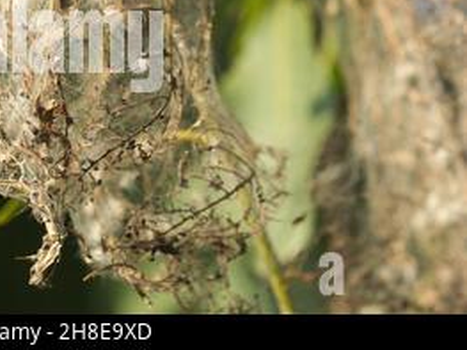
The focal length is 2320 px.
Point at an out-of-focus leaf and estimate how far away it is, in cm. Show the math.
Location: (286, 109)
Edges: (276, 2), (297, 254)
Size in pixels = sqrt((297 - 276)**2 + (254 - 2)**2) = 253 px
Real size ~ 9.0 cm
Distance = focal length * real size / size in pixels = 2320 * 9.0 / 253 = 82.5 cm
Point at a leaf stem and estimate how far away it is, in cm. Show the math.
Location: (258, 237)
Edges: (194, 130), (293, 311)
Size in pixels = sqrt((293 - 194)**2 + (311 - 130)**2) = 206 px
Real size ~ 6.2 cm
Distance = focal length * real size / size in pixels = 2320 * 6.2 / 206 = 69.8 cm
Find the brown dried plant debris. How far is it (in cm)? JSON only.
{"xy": [98, 118], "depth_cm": 60.6}
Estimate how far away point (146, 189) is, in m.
0.645
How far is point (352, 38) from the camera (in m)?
0.768
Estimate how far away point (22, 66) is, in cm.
60.4
